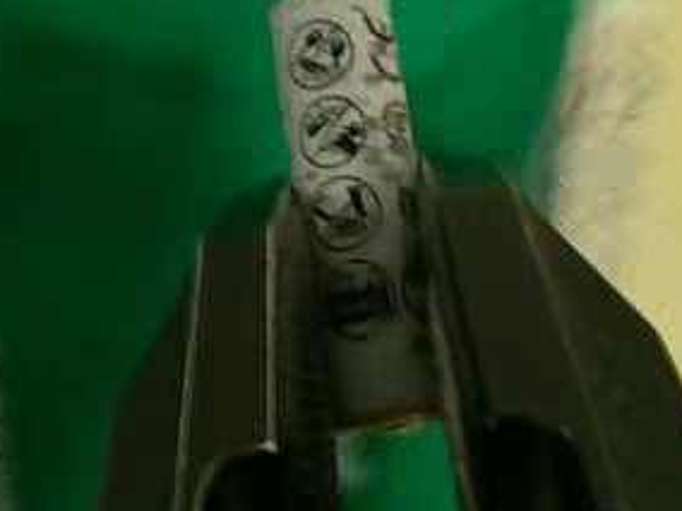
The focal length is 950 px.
Does the point at (462,181) appear closer to the camera than the point at (126,416) in this picture? (Y/N) Answer: N
Which of the point at (229,488) and the point at (428,327) is at the front, depth-wise? Answer: The point at (229,488)
What is the distance between the camera and the point at (157,370)? Answer: Around 7.2 cm
Measure the straight-line distance from the point at (491,337) to the point at (126,416). Answer: Around 2.7 cm
The point at (159,361) is how far from the camera? Answer: Around 7.3 cm
